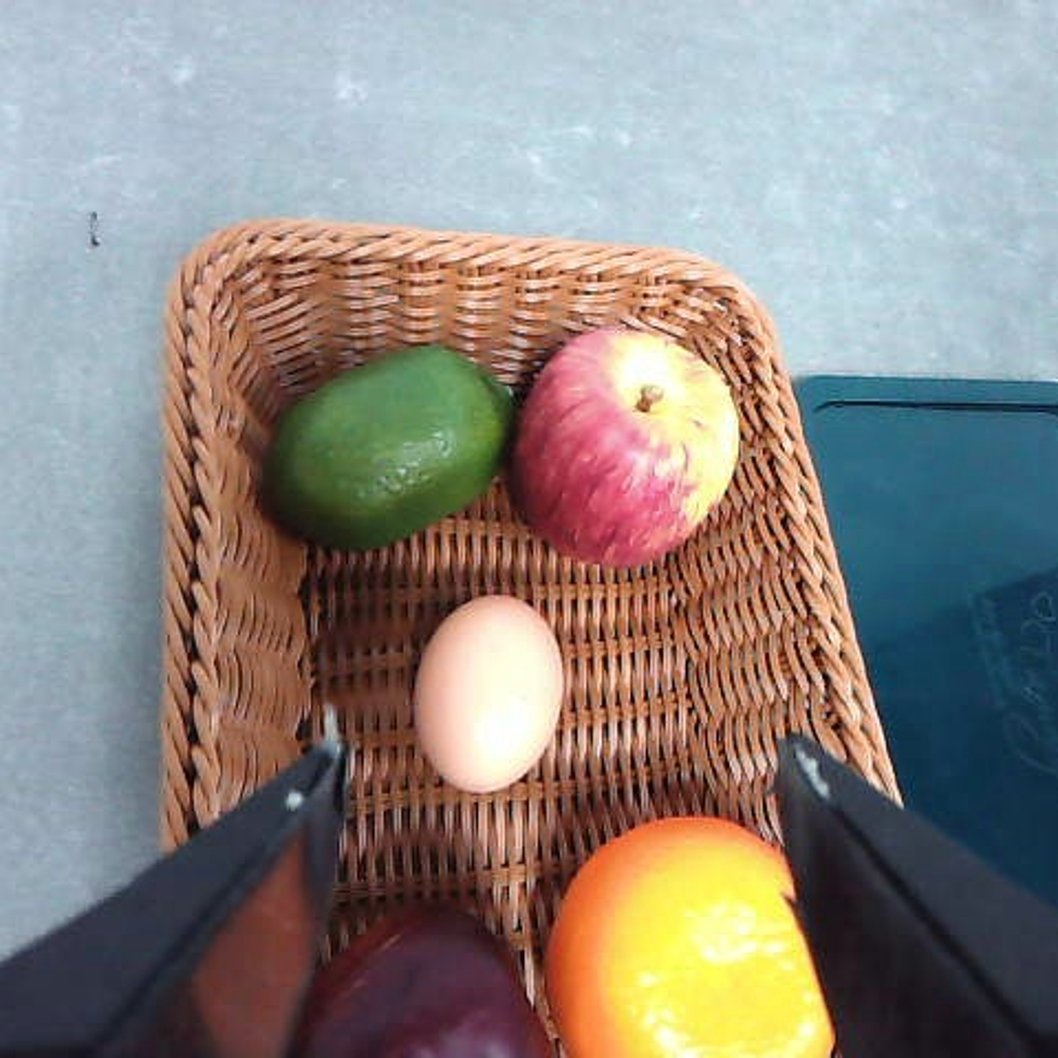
Input: If you slide a sheet of paper down over the printed photo from its top edge, which of the red-yellow apple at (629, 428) or the egg at (488, 693) gets hidden first?
[A] the red-yellow apple [B] the egg
Output: A
Input: Split the photo with one vertical cut so the orange fruit at (679, 953) and the egg at (488, 693) land in different parts: is the orange fruit at (679, 953) in the right or left part?
[A] right [B] left
Output: A
Input: Compared with the green fruit at (395, 441), does the egg at (488, 693) have more room between it and the photo's bottom edge?
[A] no [B] yes
Output: A
Input: To centre the basket at (717, 649), which direction would be counterproductive to pan, right or left?
[A] left [B] right
Output: A
Input: Would a small pan to the right move the basket at (717, 649) closer to the edge of the picture?
[A] no [B] yes
Output: A
Input: Approaching the orange fruit at (679, 953) to sweep it apart from the green fruit at (395, 441): come at it from the left or right, in camera terms?
[A] left [B] right
Output: A
